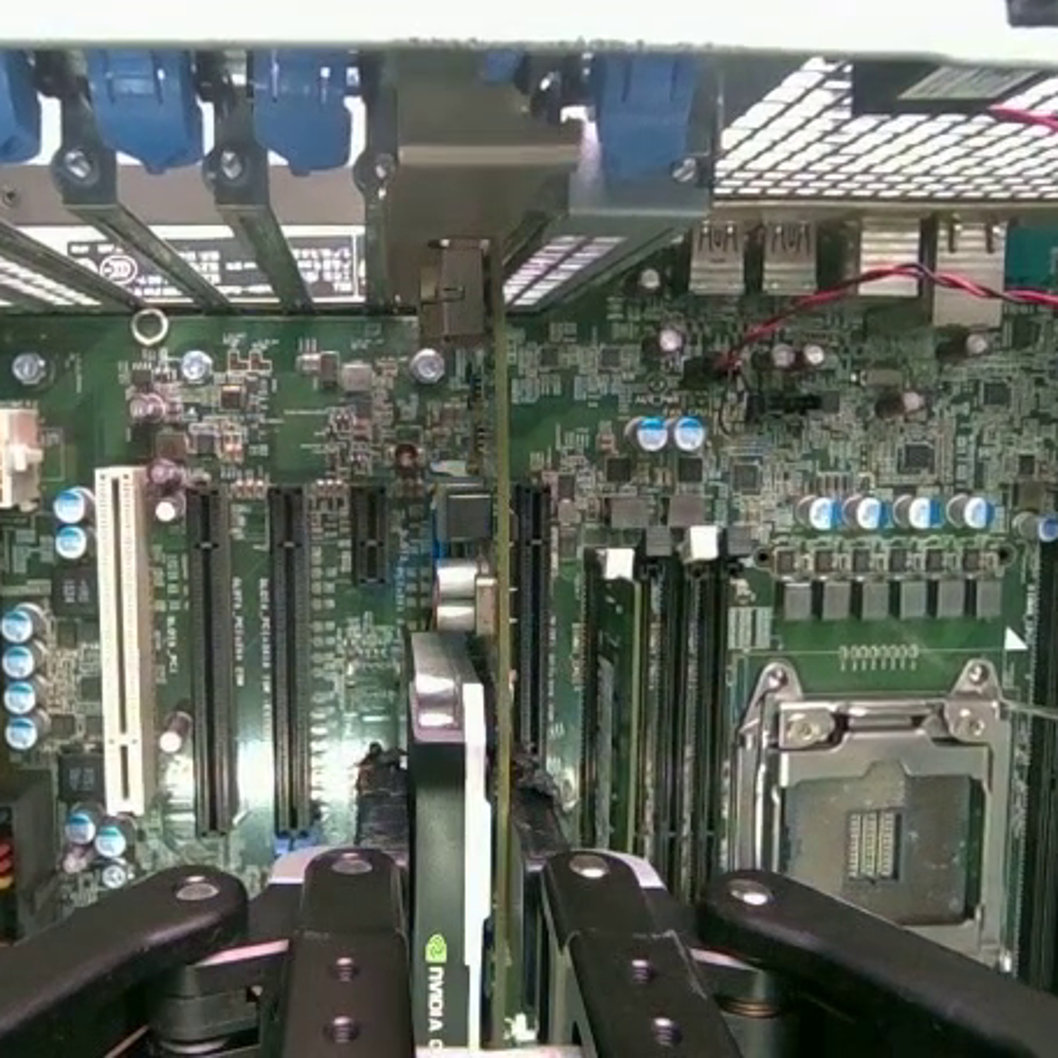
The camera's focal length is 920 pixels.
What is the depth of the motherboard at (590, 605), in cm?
24.5
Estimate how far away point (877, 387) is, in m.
0.238
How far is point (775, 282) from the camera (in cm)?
21.9
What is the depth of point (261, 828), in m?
0.241
